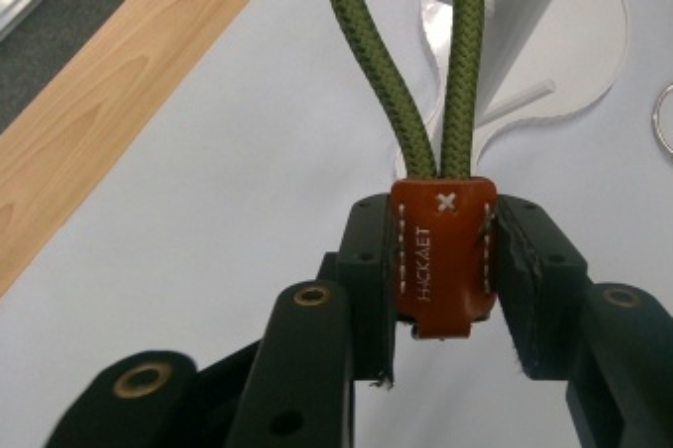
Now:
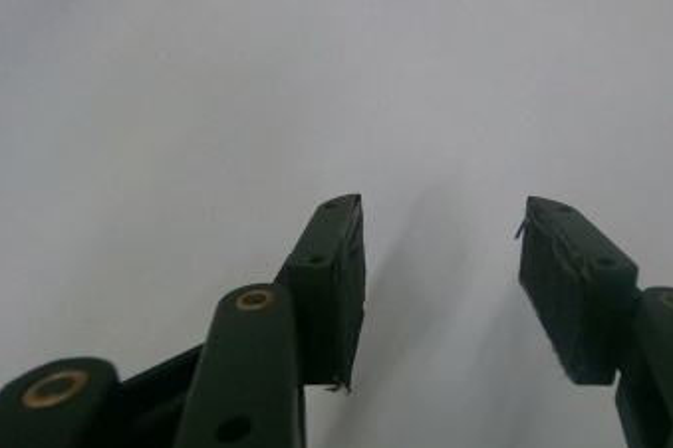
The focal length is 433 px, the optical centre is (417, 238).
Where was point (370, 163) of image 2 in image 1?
hidden
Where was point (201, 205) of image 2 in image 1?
[480, 395]
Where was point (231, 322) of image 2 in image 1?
on the gripper
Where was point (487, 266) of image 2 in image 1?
hidden
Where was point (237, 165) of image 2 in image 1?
[494, 376]
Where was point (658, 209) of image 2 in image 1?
out of view
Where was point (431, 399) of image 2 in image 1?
out of view
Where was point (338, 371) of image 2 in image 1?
on the gripper
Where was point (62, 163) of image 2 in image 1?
[419, 376]
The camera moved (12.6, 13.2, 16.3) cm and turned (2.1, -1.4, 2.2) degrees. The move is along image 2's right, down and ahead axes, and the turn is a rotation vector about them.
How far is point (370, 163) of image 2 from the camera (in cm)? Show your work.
Same point in image 1: hidden, so can't triangulate
Depth by eye ≈ 14.5 cm
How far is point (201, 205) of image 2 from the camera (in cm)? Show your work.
Same point in image 1: (480, 395)
Lens distortion: small
With the camera's turn undone = (480, 395) rotated by (-2.1, 1.4, -2.2) degrees = (498, 411)
Disparity in x = 498 - 201 = 297 px
Pixels from centre = 498 - 417 = 81 px
Depth = (focal length * move right - pixels from centre * move ahead) / disparity = (433 * 12.6 - 81 * 16.3) / 297 = (5455.8 - 1320.3) / 297 = 4135.5 / 297 = 13.9 cm
